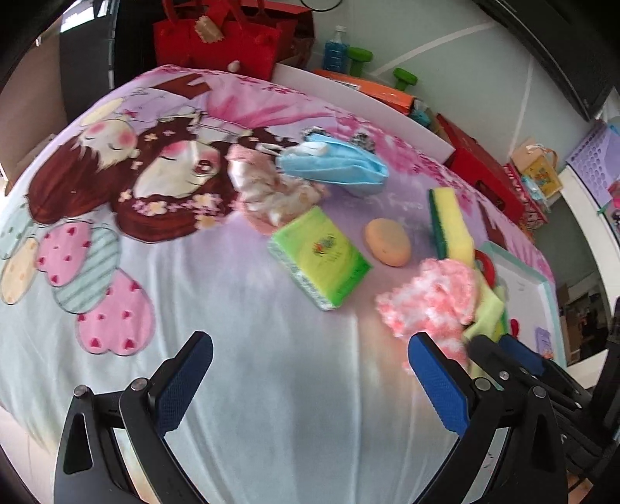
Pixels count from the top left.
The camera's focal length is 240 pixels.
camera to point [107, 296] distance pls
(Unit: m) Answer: About 0.120m from the camera.
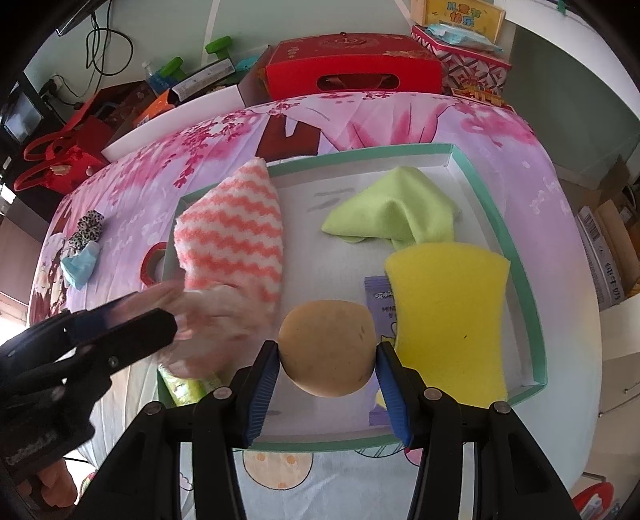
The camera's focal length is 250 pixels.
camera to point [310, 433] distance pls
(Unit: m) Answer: About 0.153m from the camera.
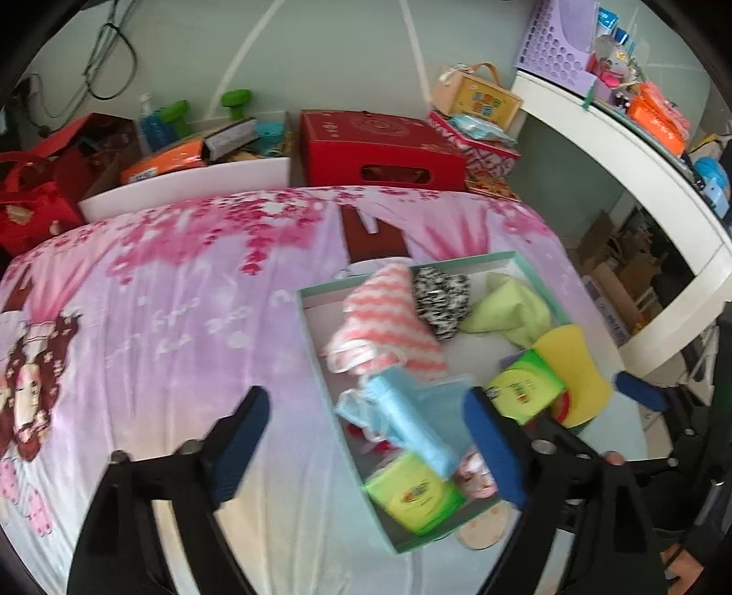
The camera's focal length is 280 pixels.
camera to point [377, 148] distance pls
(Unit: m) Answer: About 0.447m from the camera.
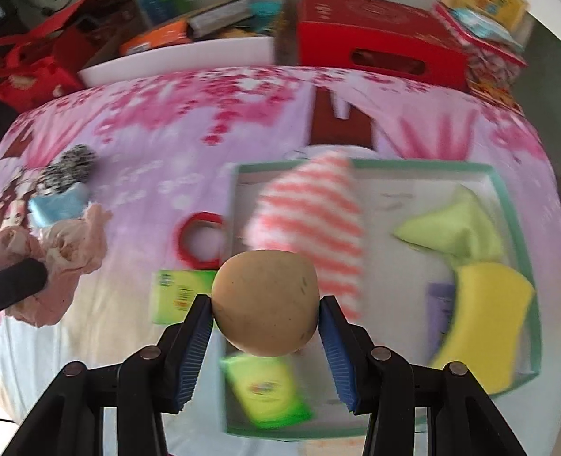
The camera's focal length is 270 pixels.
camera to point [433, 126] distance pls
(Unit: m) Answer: About 0.298m from the camera.
